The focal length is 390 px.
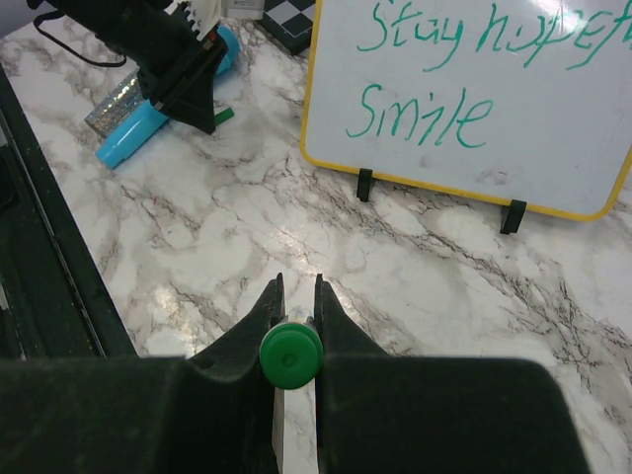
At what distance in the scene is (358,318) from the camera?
363 millimetres

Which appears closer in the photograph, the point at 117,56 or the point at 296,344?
the point at 296,344

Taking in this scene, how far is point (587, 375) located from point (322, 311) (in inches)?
12.43

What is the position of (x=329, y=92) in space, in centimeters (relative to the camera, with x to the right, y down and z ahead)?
(1.1, -14.7, 38.9)

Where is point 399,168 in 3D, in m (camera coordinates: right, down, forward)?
(0.081, -0.071, 0.389)

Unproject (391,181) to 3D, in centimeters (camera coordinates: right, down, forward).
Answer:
(7.4, -5.9, 39.6)

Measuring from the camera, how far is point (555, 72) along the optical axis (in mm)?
321

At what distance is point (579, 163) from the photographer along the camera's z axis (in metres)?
0.335

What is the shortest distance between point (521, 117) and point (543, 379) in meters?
0.363

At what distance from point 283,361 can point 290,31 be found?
0.537 metres

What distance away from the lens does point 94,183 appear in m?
0.474

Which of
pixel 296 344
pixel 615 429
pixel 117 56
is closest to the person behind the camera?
pixel 296 344

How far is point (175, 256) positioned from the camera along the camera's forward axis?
416 mm

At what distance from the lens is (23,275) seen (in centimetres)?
43.0

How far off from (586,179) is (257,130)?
1.146ft

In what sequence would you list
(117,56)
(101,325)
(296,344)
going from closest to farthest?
(296,344) < (101,325) < (117,56)

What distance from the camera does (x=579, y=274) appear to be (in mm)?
354

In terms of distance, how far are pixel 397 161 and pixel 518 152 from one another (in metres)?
0.110

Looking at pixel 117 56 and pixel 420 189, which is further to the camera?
pixel 117 56

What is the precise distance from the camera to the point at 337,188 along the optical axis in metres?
0.426

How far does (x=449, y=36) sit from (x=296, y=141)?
197 mm

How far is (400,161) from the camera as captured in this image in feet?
1.267

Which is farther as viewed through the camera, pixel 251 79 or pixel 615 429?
pixel 251 79
